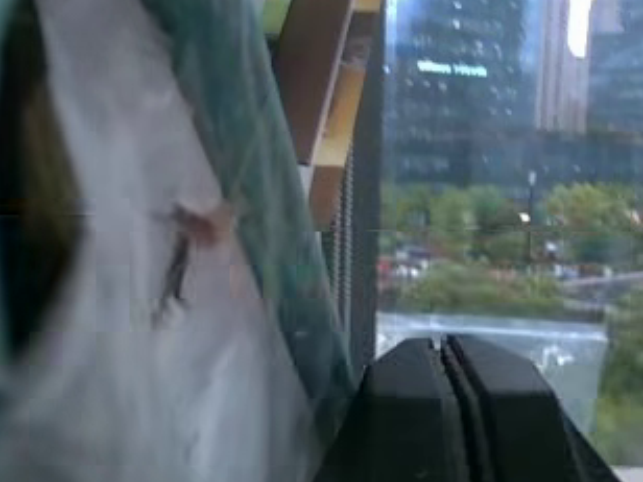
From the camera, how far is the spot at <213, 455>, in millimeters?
Looks like 66 millimeters.
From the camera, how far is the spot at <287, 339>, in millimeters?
Looks like 79 millimeters.
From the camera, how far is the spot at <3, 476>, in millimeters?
Looks like 54 millimeters.
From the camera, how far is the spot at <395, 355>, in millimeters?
Looks like 86 millimeters.
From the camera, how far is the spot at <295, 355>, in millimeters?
Looks like 80 millimeters.
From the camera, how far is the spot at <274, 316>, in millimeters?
Looks like 78 millimeters.
